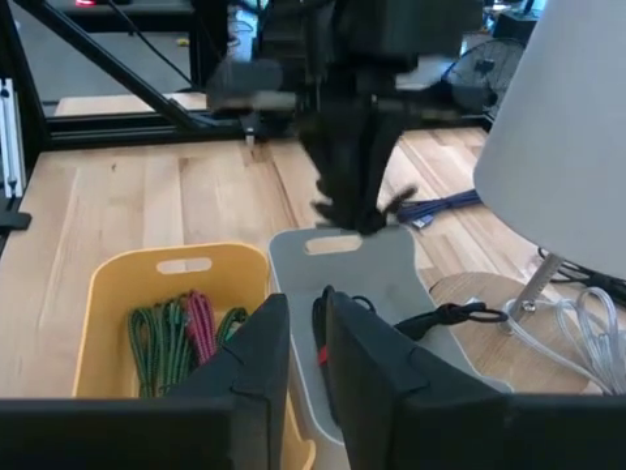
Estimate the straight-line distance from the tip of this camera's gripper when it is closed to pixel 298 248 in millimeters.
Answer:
286

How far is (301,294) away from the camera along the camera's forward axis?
42.8 cm

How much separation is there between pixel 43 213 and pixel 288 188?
314 millimetres

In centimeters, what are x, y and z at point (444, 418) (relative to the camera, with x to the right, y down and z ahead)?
(1.6, 2.2, 5.3)

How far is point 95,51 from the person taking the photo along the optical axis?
1.741 feet

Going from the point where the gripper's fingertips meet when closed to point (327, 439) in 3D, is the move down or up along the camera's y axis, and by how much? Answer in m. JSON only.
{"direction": "down", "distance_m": 0.102}

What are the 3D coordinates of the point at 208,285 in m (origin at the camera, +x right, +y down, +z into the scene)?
(-0.098, 0.047, 0.382)

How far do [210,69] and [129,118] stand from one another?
0.595m

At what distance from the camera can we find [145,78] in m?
0.579

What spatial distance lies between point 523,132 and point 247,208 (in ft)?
1.143

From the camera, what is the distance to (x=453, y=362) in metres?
0.344

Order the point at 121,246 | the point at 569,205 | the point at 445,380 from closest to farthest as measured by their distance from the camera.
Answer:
the point at 445,380
the point at 569,205
the point at 121,246

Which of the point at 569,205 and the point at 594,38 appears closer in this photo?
the point at 594,38

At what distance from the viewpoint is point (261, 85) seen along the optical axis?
0.748ft

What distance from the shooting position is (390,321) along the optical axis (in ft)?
1.366

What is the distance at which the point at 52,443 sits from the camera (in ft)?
0.105

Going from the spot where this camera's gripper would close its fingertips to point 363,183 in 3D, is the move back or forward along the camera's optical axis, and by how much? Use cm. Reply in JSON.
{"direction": "forward", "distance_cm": 16.1}

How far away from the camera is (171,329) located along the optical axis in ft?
1.142

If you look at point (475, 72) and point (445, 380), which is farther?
point (475, 72)

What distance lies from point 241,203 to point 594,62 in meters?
0.402

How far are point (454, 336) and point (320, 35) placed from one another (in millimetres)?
246

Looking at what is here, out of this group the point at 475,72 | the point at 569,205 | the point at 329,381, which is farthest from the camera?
the point at 475,72

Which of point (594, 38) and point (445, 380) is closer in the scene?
point (445, 380)

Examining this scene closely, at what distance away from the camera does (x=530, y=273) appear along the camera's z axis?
1.639 feet

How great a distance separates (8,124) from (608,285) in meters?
0.739

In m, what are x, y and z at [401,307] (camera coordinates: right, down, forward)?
(0.084, 0.070, 0.418)

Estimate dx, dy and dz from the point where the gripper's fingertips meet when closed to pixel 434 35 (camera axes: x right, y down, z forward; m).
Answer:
(0.062, -0.120, 0.111)
